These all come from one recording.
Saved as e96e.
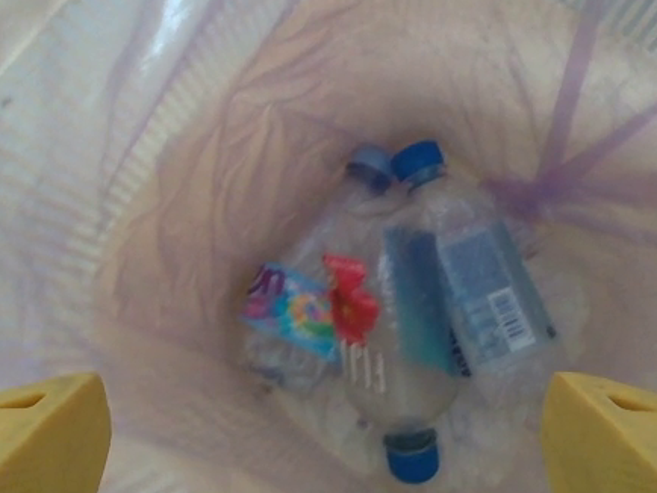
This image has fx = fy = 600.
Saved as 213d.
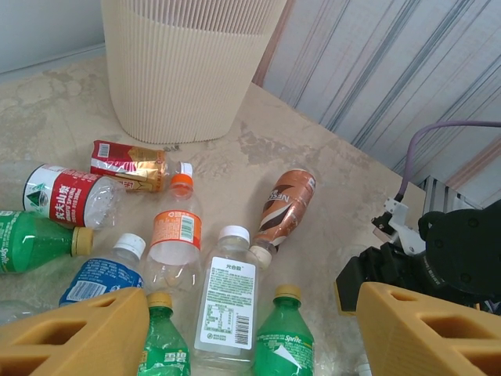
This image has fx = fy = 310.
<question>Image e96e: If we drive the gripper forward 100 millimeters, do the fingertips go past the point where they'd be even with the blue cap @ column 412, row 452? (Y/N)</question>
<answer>N</answer>
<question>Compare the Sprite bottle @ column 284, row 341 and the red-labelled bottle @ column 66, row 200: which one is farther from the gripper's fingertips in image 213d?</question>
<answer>red-labelled bottle</answer>
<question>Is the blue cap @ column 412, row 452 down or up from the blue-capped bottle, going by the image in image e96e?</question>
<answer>down</answer>
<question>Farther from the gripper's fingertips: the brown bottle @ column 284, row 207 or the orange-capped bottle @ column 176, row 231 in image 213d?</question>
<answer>brown bottle</answer>
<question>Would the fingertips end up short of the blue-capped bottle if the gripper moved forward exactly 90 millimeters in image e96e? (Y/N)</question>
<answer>Y</answer>
